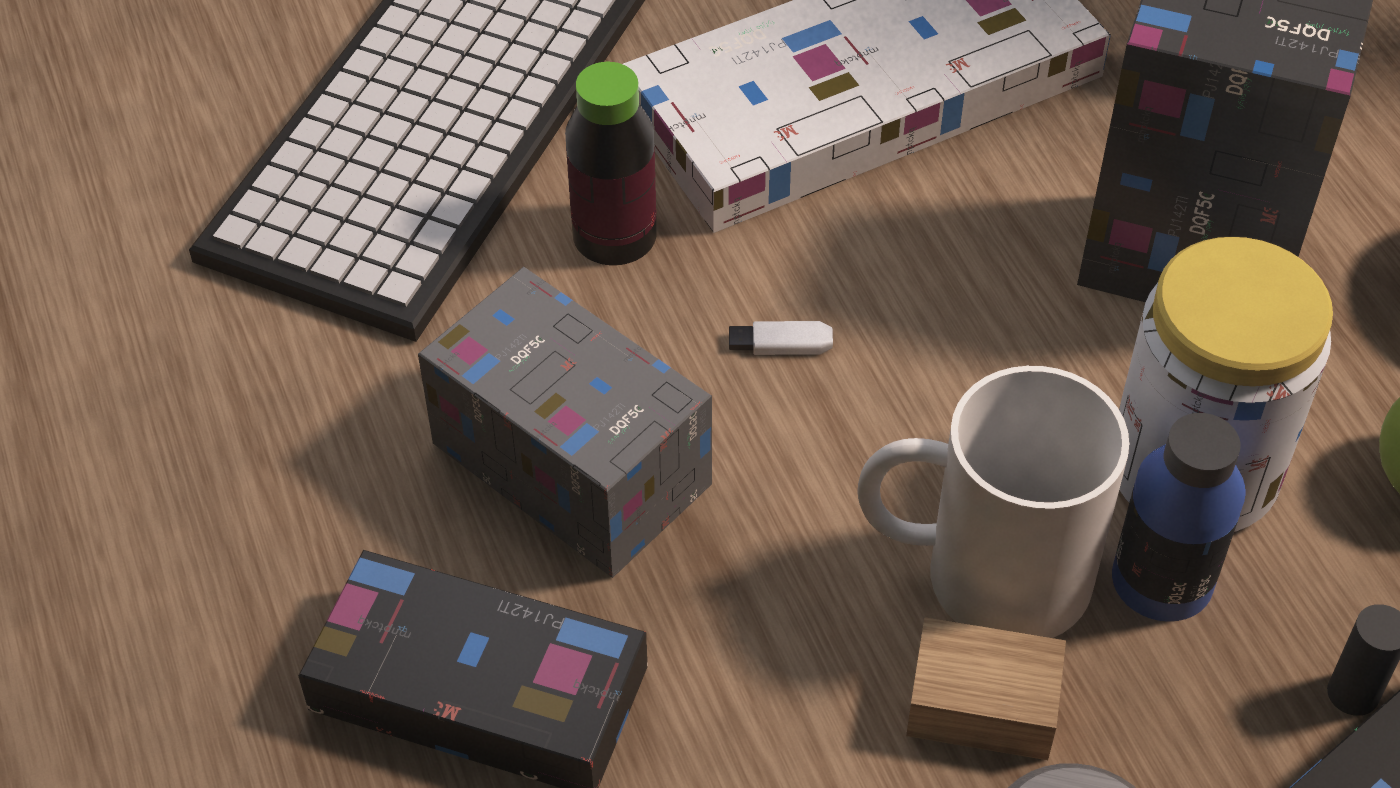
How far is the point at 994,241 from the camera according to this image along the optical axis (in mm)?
1132

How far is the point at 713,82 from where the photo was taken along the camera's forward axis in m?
1.16

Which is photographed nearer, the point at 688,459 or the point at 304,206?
the point at 688,459

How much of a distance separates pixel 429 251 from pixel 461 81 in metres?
0.12

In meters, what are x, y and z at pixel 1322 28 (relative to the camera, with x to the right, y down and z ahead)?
(0.280, -0.164, 0.986)

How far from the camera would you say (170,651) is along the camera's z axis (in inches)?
38.73

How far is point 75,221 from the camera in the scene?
1.14m

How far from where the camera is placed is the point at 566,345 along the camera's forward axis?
1000 mm

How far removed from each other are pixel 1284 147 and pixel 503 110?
16.22 inches

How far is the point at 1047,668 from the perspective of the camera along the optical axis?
94.4 cm

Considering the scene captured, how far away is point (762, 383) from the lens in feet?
3.53

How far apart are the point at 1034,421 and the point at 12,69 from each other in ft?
2.00

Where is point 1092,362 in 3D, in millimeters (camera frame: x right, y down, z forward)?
(194, -16, 1083)

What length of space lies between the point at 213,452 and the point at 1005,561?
384mm

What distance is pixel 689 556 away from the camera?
101.4cm

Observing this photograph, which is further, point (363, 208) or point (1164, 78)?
point (363, 208)

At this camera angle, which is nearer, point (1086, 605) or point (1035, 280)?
point (1086, 605)
